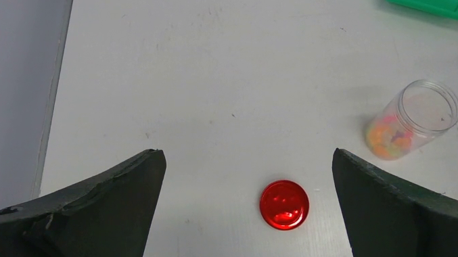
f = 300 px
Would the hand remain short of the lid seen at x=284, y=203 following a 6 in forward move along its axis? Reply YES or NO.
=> NO
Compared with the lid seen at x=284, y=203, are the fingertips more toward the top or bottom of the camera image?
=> top
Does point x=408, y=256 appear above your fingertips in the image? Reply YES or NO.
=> NO
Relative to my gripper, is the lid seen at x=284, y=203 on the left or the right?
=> right
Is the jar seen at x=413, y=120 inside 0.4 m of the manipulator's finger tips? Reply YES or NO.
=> YES
